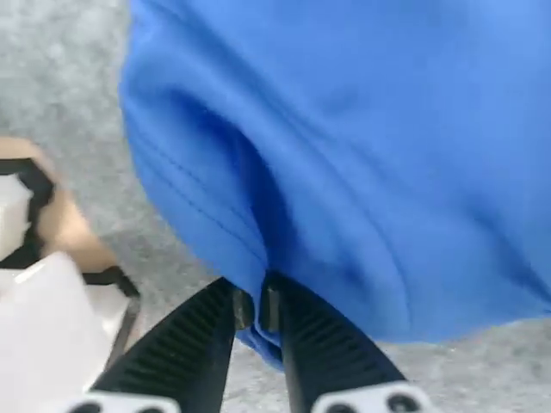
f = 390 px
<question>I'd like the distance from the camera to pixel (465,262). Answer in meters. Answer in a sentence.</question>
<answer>The range from the camera to pixel (465,262) is 0.122 m.</answer>
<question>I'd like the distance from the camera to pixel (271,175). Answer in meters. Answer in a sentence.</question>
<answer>The range from the camera to pixel (271,175) is 0.114 m.</answer>
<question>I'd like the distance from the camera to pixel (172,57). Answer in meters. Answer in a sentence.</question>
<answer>The range from the camera to pixel (172,57) is 0.103 m.</answer>
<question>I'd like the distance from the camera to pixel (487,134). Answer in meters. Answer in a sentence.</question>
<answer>The range from the camera to pixel (487,134) is 0.111 m.</answer>
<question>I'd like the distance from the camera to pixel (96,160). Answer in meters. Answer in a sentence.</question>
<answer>The range from the camera to pixel (96,160) is 0.134 m.</answer>
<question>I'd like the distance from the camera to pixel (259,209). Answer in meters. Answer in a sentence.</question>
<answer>The range from the camera to pixel (259,209) is 0.122 m.</answer>
